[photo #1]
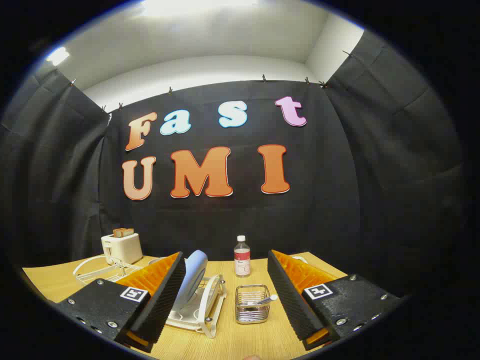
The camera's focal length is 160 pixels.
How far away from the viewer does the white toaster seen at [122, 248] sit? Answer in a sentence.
I'd estimate 481 mm.
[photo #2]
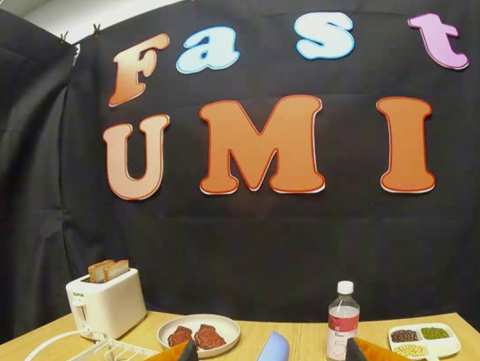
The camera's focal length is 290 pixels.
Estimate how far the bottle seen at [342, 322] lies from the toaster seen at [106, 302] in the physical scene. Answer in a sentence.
It comes to 483 mm.
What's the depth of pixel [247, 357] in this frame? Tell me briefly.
Somewhere near 469 mm.
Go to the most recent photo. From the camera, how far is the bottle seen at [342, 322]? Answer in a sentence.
The camera is 409 mm from the bottle seen at [342, 322].
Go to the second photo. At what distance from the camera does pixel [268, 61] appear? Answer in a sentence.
It's 810 mm away.
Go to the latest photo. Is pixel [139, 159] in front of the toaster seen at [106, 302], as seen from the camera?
No
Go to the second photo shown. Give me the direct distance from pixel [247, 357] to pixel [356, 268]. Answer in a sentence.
I get 382 mm.
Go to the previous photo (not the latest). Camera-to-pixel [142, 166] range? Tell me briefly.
Looks like 876 mm.
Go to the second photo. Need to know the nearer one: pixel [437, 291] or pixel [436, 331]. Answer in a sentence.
The closer one is pixel [436, 331].
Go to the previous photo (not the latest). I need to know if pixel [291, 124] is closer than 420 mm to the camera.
No
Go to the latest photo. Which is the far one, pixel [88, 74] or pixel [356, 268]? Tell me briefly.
Pixel [88, 74], I'd say.
